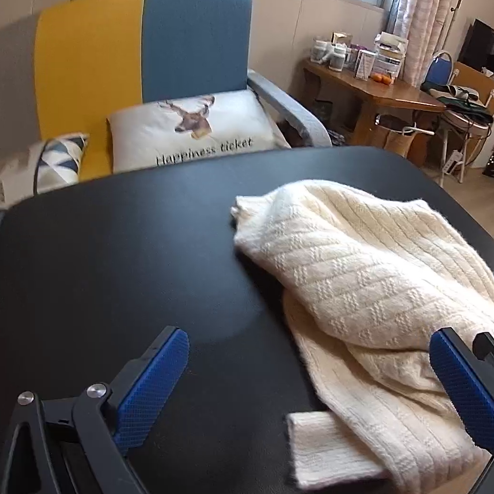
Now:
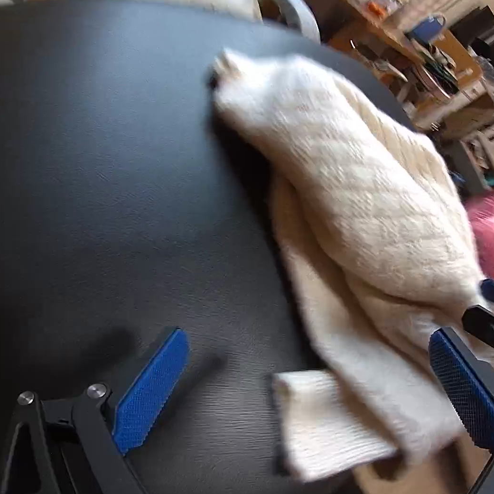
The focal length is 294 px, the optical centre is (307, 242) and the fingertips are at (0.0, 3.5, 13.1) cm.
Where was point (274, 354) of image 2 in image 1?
[287, 403]
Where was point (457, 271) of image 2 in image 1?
[425, 316]
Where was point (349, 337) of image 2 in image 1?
[348, 386]
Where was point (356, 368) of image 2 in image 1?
[346, 406]
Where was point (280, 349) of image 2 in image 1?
[292, 399]
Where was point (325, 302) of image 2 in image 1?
[327, 363]
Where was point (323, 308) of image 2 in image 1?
[325, 368]
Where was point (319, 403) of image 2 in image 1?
[319, 434]
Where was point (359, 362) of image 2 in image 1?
[351, 402]
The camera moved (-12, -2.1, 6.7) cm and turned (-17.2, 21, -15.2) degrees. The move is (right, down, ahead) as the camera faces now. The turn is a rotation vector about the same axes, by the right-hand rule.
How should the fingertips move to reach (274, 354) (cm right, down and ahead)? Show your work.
Same point in image 1: (287, 403)
Lens distortion: large, but it has little effect on this depth
With the camera's turn undone = (287, 403) rotated by (17.2, -21, 15.2) degrees = (148, 289)
Disparity in x = 148 - 274 = -126 px
Pixels from centre = 148 - 307 = -159 px
Depth = (focal length * move right - pixels from centre * move ahead) / disparity = (294 * (-12) - (-159) * 6.7) / (-126) = (-3528 - (-1065.3)) / (-126) = -2462.7 / (-126) = 19.5 cm
Right of the camera ~ -2.3 cm
Down from the camera ~ 7.8 cm
From the fingertips = (right, down, depth) - fingertips = (-2.3, 7.8, 19.5) - (0.0, 3.5, 13.1) = (-2.3, 4.3, 6.4) cm
Is that point where the fingertips would close? no
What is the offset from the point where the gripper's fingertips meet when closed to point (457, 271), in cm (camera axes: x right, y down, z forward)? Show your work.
Same point in image 1: (425, 316)
Lens distortion: large, but it has little effect on this depth
With the camera's turn undone = (425, 316) rotated by (17.2, -21, 15.2) degrees = (300, 236)
Disparity in x = 300 - 457 = -157 px
Pixels from centre = 300 - 307 = -7 px
Depth = (focal length * move right - pixels from centre * move ahead) / disparity = (294 * (-12) - (-7) * 6.7) / (-157) = (-3528 - (-46.9)) / (-157) = -3481.1 / (-157) = 22.2 cm
Right of the camera ~ 12.5 cm
Down from the camera ~ 2.4 cm
From the fingertips = (right, down, depth) - fingertips = (12.5, 2.4, 22.2) - (0.0, 3.5, 13.1) = (12.5, -1.1, 9.1) cm
Is that point where the fingertips would close? no
